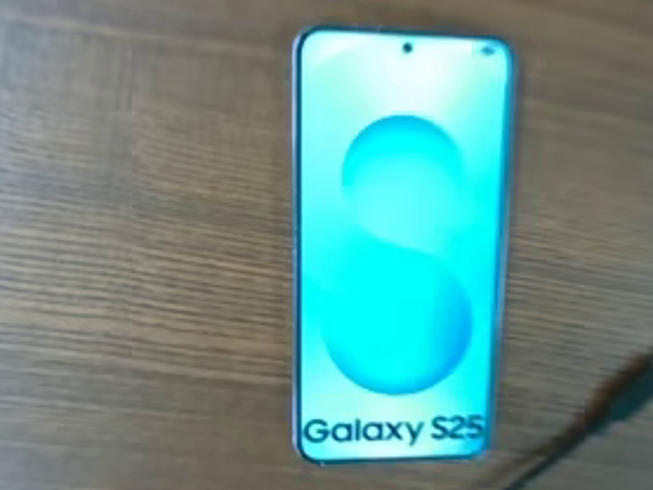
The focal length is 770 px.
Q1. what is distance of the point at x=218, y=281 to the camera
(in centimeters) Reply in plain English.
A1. From where the picture was taken, the point at x=218, y=281 is about 26.2 centimeters away.

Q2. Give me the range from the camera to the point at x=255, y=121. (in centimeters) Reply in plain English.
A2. The estimated depth of the point at x=255, y=121 from the camera is 25.5 centimeters.

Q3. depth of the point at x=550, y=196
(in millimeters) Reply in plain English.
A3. The depth of the point at x=550, y=196 is 262 millimeters.

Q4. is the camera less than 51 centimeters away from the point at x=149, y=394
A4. yes

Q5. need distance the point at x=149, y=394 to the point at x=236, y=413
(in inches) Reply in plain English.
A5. Measured in 3D, the distance from the point at x=149, y=394 to the point at x=236, y=413 is 1.2 inches.

